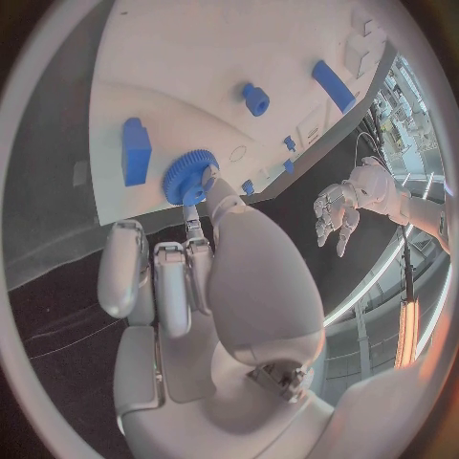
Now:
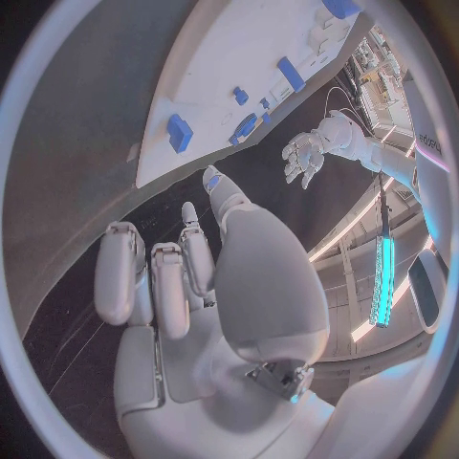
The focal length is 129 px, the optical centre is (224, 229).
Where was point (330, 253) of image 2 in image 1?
[344, 317]
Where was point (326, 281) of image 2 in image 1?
[337, 348]
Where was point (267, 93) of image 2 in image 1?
[293, 129]
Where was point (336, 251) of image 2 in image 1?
[350, 315]
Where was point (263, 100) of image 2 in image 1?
[287, 139]
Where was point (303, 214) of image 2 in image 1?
[319, 277]
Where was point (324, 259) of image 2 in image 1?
[337, 324]
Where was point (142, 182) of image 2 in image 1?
[106, 218]
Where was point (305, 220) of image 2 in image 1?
[321, 284]
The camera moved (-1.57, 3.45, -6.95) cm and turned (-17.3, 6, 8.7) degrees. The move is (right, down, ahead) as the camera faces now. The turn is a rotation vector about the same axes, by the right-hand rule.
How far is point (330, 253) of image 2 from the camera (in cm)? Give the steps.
Same point in image 1: (344, 317)
Lens distortion: too large to triangulate
Depth ≈ 257.6 cm
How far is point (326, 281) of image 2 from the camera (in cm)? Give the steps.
Same point in image 1: (337, 348)
Lens distortion: too large to triangulate
Depth ≈ 229.5 cm
